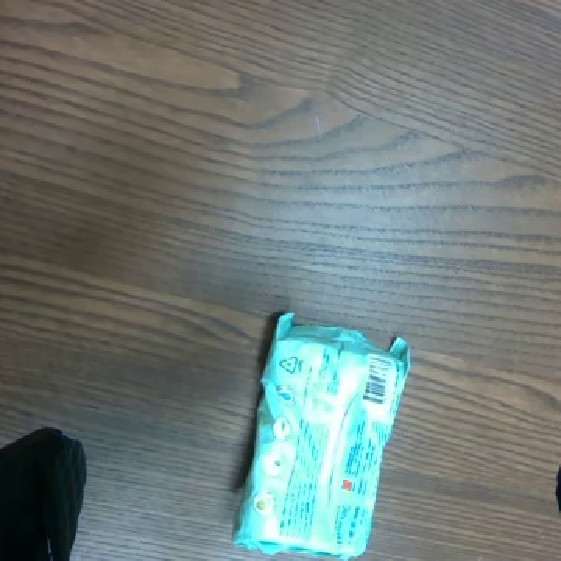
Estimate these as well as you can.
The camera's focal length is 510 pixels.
[INFO] the teal packet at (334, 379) depth (from camera): 267 millimeters
[INFO] sideways move to the teal packet: 9 millimeters right
